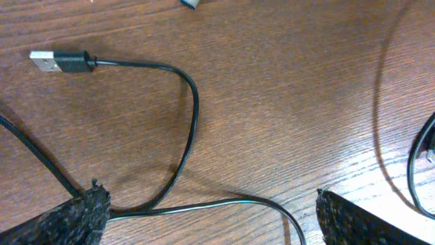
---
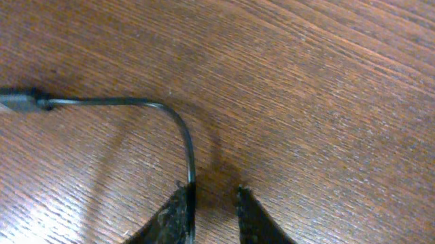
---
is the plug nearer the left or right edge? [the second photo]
left

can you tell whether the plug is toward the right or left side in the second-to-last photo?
left

